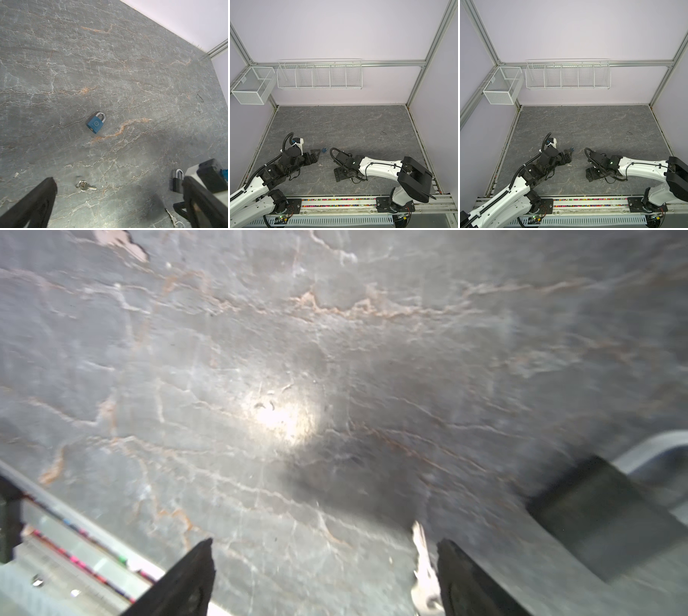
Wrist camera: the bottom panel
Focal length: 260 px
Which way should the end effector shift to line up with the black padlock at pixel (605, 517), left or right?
right
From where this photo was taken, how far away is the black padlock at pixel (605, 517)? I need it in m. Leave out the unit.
0.082
